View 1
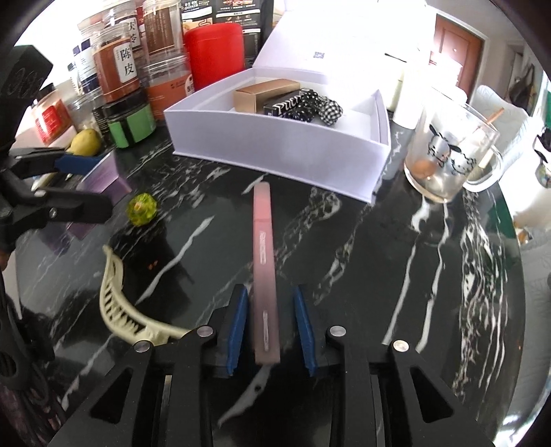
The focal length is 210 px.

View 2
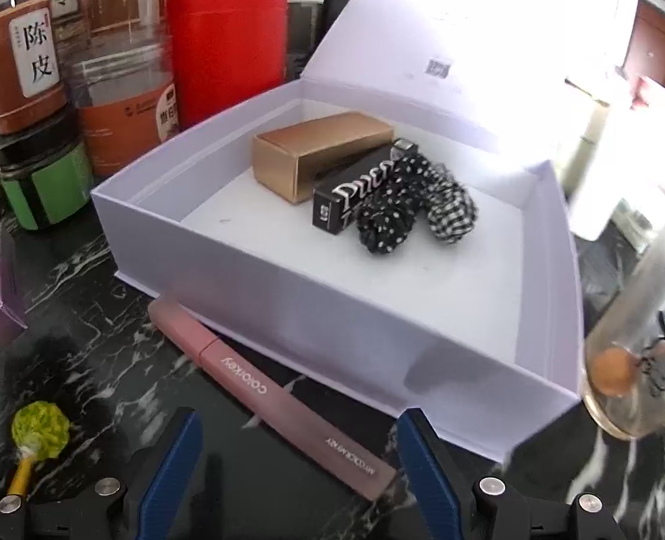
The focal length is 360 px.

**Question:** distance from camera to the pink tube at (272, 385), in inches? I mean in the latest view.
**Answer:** Approx. 5.3 in.

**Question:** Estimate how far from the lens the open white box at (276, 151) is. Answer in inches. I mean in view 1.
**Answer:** Approx. 6.9 in.

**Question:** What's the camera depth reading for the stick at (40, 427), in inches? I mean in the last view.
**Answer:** Approx. 3.7 in.

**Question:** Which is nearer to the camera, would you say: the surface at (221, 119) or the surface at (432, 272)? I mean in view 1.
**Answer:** The surface at (432, 272).

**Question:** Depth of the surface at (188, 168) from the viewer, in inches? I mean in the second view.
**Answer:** Approx. 8.1 in.

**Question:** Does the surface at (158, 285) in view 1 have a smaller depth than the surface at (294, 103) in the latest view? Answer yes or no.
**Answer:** Yes.

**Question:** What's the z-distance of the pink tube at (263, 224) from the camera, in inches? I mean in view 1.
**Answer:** Approx. 6.0 in.

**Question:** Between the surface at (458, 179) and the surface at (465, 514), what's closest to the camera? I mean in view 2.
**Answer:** The surface at (465, 514).

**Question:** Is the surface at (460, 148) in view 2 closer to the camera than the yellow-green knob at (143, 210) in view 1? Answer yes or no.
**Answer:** No.

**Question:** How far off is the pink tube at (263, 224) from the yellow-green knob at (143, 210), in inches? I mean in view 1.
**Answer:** Approx. 3.8 in.

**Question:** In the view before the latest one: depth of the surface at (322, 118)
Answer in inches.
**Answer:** Approx. 9.3 in.

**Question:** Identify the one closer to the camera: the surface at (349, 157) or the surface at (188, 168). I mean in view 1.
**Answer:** The surface at (349, 157).

